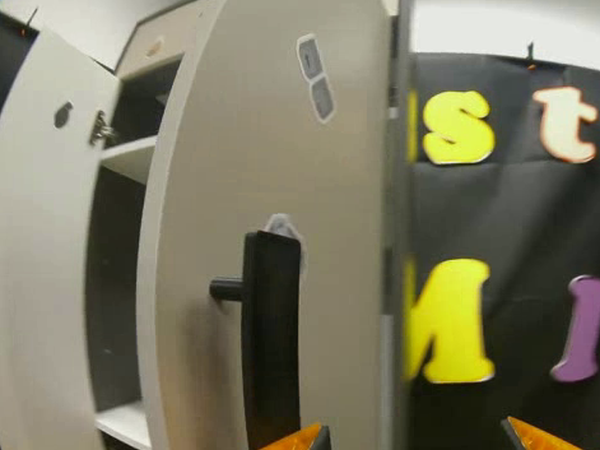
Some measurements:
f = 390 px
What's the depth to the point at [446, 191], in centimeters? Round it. 80
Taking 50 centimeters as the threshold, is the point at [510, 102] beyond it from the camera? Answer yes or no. yes
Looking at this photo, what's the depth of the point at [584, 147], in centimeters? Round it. 74
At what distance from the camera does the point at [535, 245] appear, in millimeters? 707
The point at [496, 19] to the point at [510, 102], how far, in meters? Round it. 0.43
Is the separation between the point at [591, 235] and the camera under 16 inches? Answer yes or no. no
